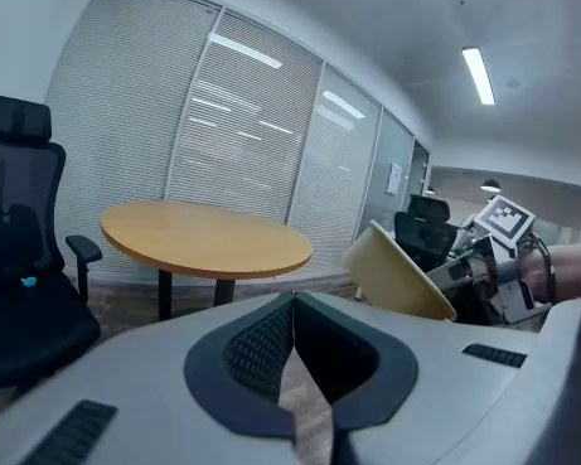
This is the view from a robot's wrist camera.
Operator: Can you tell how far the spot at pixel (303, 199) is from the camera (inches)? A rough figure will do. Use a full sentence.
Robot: Looking through the camera, the spot at pixel (303, 199) is about 81 in away.
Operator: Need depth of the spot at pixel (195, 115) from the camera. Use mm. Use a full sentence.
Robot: Along the camera's viewing axis, the spot at pixel (195, 115) is 1257 mm out.
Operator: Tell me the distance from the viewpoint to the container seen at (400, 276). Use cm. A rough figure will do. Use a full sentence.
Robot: Looking through the camera, the container seen at (400, 276) is about 13 cm away.
